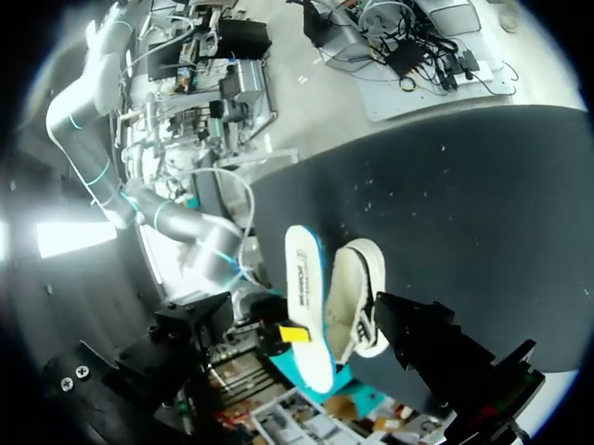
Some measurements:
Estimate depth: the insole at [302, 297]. 21.6 centimetres
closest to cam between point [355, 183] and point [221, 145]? point [355, 183]
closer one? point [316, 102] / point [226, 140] point [316, 102]
